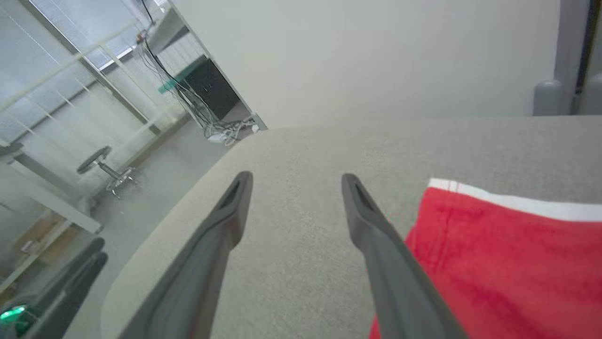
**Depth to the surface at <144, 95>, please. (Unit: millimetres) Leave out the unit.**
2621

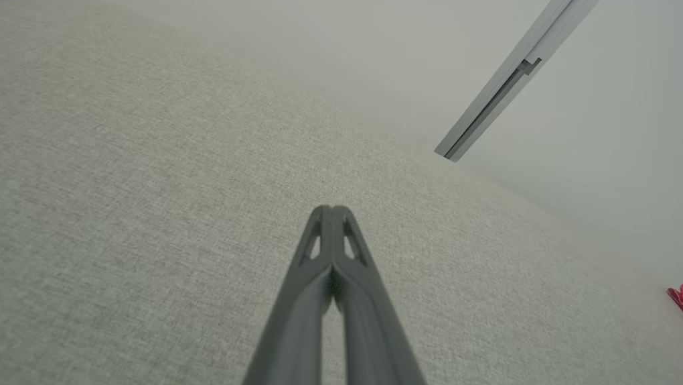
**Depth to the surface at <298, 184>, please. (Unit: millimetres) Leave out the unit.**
257

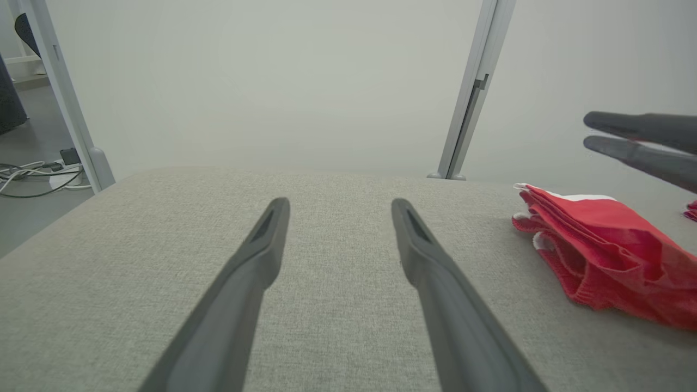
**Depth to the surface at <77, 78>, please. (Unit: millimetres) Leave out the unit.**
666

